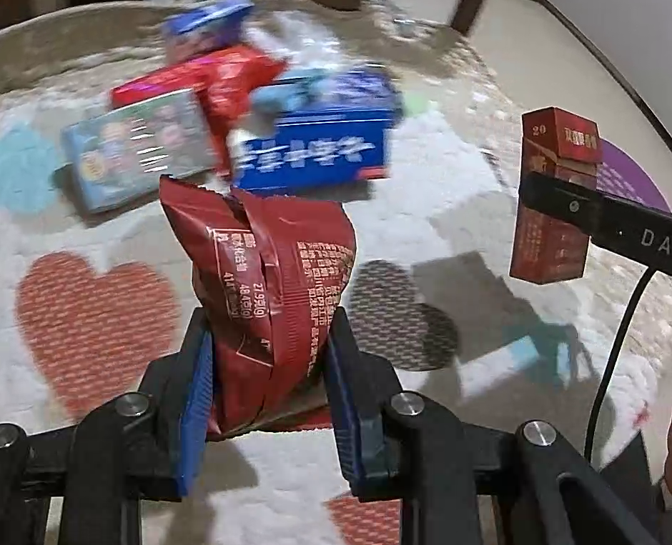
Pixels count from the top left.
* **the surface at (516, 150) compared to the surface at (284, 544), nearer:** The surface at (284, 544)
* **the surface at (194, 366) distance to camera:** 0.093 metres
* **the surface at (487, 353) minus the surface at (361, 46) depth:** -0.131 metres
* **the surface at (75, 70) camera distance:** 0.279 metres
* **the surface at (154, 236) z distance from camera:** 0.240 metres
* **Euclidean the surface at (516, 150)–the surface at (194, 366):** 0.376 metres
